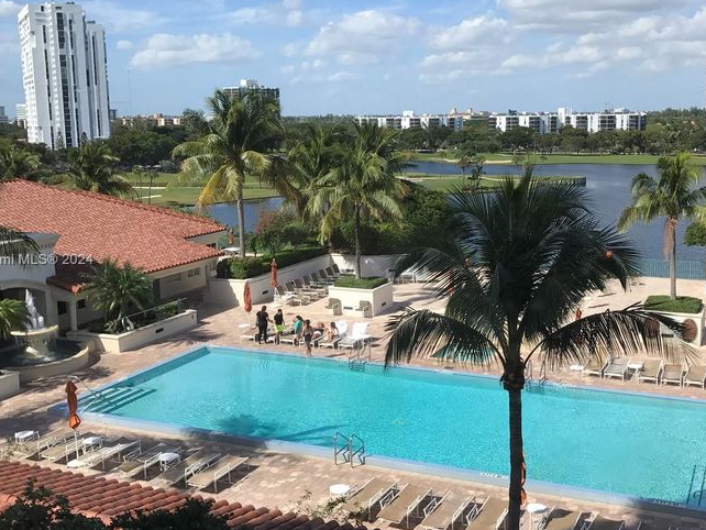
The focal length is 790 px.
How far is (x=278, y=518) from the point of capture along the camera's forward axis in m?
10.5

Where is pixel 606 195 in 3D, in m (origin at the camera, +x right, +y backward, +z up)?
(21.17, -64.66, 5.83)

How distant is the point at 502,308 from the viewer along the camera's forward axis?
348 inches

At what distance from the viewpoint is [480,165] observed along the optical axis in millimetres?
66345

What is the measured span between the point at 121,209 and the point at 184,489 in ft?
57.1

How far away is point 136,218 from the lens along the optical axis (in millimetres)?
29357

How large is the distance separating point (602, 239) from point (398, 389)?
1220 cm

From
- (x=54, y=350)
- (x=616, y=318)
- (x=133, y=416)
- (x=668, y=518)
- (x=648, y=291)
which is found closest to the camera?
(x=616, y=318)

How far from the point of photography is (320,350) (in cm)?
2311

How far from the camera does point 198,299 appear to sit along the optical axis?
96.7 feet

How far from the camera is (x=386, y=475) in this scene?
14726 millimetres

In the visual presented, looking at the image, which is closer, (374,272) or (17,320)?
(17,320)

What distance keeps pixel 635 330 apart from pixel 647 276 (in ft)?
75.6

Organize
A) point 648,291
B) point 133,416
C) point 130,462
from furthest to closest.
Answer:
point 648,291 > point 133,416 > point 130,462

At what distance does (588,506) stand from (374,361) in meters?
9.52

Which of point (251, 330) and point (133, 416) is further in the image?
point (251, 330)

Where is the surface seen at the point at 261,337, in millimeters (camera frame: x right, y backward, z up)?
(-2721, -23899, -2151)

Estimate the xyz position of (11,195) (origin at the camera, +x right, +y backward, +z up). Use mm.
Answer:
(-11675, -28052, 2401)

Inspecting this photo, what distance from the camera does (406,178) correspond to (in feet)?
109

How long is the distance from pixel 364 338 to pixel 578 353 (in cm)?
1387

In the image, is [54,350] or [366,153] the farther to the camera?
[366,153]

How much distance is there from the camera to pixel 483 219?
9.25 metres

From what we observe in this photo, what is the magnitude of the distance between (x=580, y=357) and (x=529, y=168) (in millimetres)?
2425
